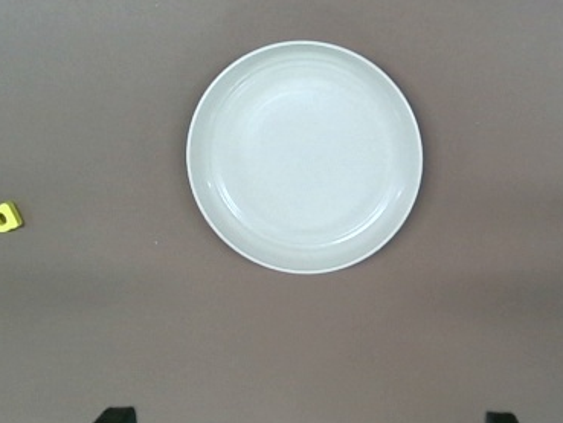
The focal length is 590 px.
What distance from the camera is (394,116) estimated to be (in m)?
0.491

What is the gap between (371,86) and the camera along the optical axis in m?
0.488

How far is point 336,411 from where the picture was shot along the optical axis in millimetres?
582

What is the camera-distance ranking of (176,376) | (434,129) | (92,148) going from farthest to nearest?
(176,376)
(92,148)
(434,129)

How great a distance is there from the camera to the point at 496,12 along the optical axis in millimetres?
474

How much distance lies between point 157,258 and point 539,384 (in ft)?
1.263

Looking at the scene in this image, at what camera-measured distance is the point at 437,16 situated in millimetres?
480

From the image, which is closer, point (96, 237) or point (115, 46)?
point (115, 46)

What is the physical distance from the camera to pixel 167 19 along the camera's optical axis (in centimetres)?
50.7

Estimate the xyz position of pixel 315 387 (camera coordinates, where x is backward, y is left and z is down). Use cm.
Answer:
(-57.8, -3.4, 17.1)

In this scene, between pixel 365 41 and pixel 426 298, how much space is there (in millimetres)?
239

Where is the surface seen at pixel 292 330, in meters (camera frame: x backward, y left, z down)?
(-0.565, -0.011, 0.113)

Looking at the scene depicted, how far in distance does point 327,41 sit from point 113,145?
208 millimetres

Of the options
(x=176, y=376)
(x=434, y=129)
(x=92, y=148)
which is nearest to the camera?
(x=434, y=129)

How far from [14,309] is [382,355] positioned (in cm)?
35.2

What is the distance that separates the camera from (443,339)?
21.66 inches

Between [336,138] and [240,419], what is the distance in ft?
0.973

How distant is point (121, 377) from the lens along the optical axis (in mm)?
598

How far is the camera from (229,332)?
573 mm

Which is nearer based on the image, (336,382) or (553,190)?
(553,190)

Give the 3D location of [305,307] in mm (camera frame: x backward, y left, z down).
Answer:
(-558, -24, 90)

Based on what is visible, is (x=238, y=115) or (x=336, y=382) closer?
(x=238, y=115)

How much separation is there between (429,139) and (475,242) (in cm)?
10.4
